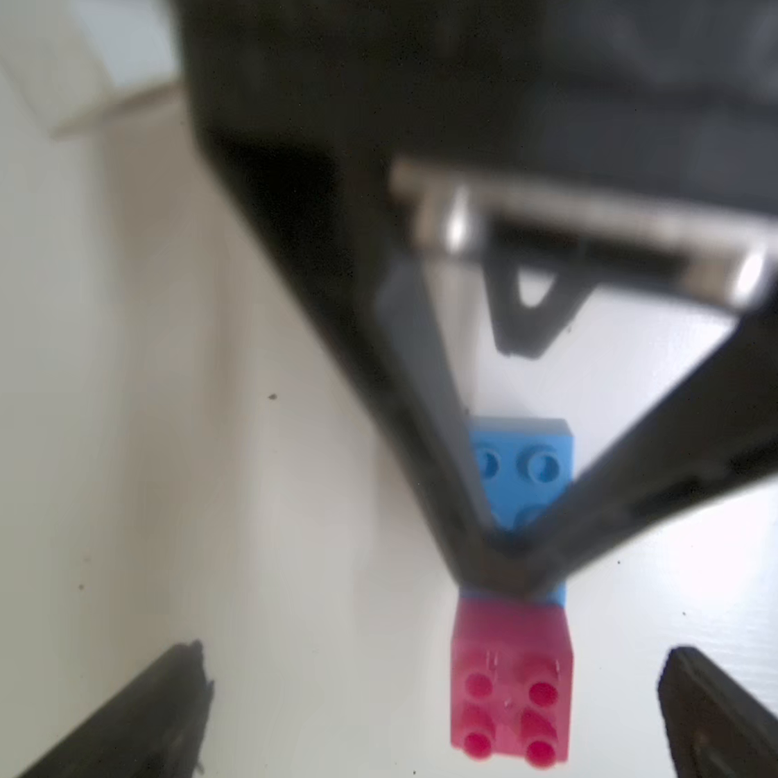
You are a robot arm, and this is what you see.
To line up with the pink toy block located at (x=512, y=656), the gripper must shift right.
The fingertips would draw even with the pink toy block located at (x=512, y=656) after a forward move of 1.3 centimetres.
